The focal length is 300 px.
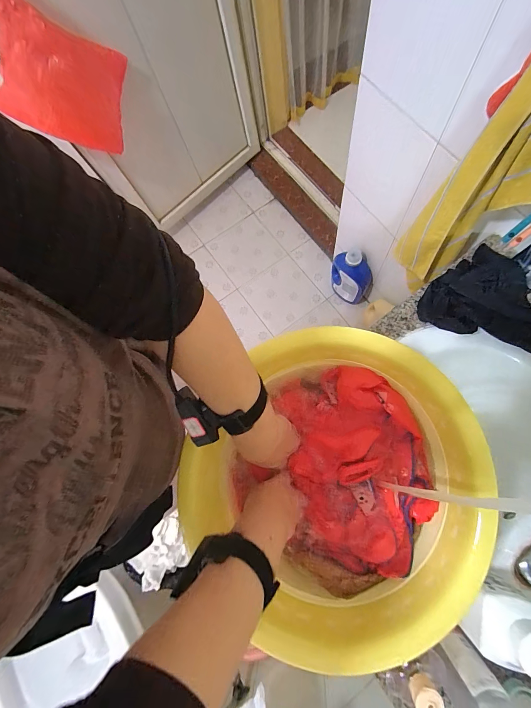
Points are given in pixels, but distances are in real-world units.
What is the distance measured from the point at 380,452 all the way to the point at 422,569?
5.74 inches

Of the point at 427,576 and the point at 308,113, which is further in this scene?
the point at 308,113

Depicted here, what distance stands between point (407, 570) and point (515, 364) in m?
0.413

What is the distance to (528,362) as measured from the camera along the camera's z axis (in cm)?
50.4

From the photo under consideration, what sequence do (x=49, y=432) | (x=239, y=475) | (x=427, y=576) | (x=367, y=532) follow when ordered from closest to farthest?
(x=49, y=432) < (x=427, y=576) < (x=367, y=532) < (x=239, y=475)

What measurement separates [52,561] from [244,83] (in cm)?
167.6

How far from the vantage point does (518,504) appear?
0.861 feet

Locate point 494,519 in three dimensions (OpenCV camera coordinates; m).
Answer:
(0.269, 0.191, 0.333)

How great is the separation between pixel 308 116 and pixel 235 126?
498mm

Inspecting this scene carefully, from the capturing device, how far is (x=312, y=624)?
373 mm

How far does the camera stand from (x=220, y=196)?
5.250ft

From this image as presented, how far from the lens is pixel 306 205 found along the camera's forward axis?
1496mm

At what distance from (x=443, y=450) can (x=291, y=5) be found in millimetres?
1768

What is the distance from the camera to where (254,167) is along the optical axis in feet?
5.179

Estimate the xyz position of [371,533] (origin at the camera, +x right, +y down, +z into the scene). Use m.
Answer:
(0.153, 0.247, 0.419)

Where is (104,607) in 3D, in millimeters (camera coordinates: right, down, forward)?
(-396, 643, 872)

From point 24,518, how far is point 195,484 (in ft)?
0.885

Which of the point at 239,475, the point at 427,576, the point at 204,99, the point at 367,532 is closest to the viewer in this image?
the point at 427,576

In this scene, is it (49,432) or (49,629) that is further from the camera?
(49,629)

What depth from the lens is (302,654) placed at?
355mm

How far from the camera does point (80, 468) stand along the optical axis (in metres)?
0.215

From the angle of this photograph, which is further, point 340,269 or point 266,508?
point 340,269

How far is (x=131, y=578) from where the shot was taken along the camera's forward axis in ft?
3.312
